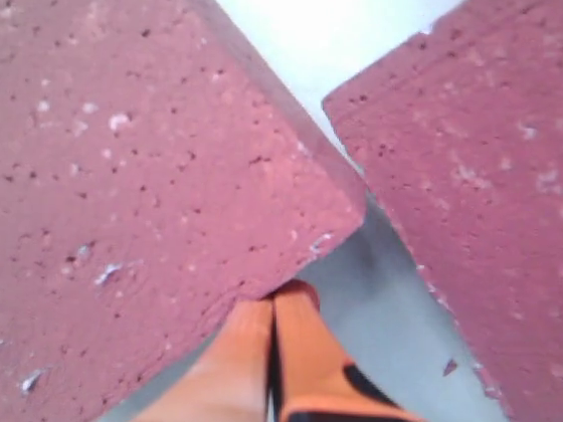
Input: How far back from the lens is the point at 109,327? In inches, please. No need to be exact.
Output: 4 inches
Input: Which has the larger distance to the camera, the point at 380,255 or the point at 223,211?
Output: the point at 380,255
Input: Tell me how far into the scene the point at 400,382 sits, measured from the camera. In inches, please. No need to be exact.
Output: 7 inches
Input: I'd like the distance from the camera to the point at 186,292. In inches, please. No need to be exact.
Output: 4 inches
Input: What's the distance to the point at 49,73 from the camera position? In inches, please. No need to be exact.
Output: 4 inches
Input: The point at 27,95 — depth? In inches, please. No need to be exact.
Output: 4 inches
